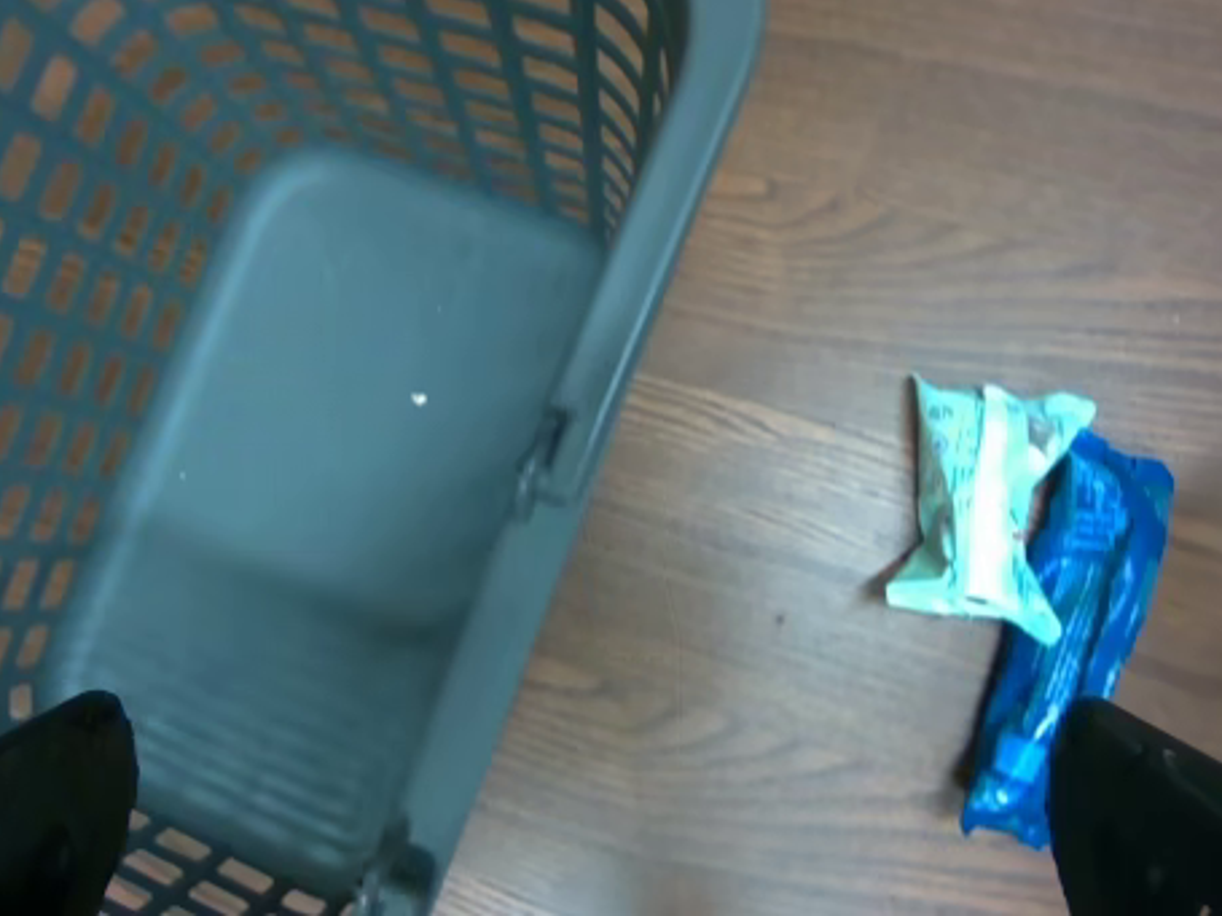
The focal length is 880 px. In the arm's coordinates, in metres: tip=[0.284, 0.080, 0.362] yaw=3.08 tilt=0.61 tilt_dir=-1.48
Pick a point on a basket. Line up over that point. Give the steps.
Basket: pixel (632, 299)
Where the gripper would land: (648, 599)
Gap right in the image ≈ 0.002 m
Gap up in the image ≈ 0.078 m
Image right, in the arm's axes = (cos(yaw), sin(yaw)) = (cos(3.08), sin(3.08)) = (-0.998, 0.062)
Image up, in the arm's axes = (-sin(yaw), cos(yaw)) = (-0.062, -0.998)
Move = gap right × image right + gap up × image up = 0.002 × (-0.998, 0.062) + 0.078 × (-0.062, -0.998) = (-0.007, -0.078) m
New position = tip + move = (0.284, 0.080) + (-0.007, -0.078) = (0.277, 0.002) m
Length of the move = √((-0.007)² + (-0.078)²) = 0.078 m
Lined up before the move (within 0.02 m)? 0.078 ≥ 0.02, so no
